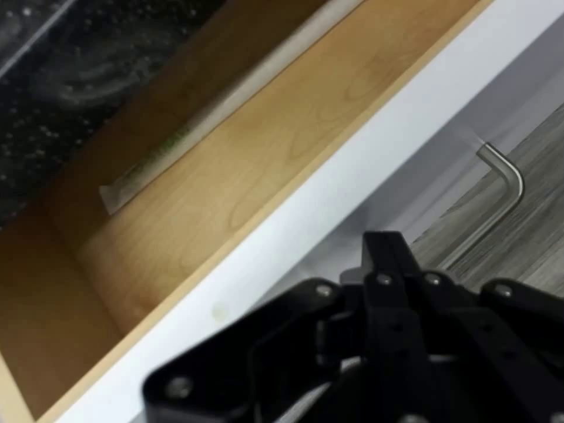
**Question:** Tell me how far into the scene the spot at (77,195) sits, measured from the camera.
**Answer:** Looks like 0.306 metres.

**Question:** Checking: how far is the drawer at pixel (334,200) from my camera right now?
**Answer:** It's roughly 0.142 metres from the lens.

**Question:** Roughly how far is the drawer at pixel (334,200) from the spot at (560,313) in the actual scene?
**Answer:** It's about 0.071 metres.

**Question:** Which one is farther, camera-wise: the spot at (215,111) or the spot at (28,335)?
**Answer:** The more distant is the spot at (215,111).

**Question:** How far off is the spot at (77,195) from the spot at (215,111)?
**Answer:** Roughly 0.116 metres.

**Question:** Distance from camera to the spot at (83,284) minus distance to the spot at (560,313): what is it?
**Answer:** That's about 0.177 metres.

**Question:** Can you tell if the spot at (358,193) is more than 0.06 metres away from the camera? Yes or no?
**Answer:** yes

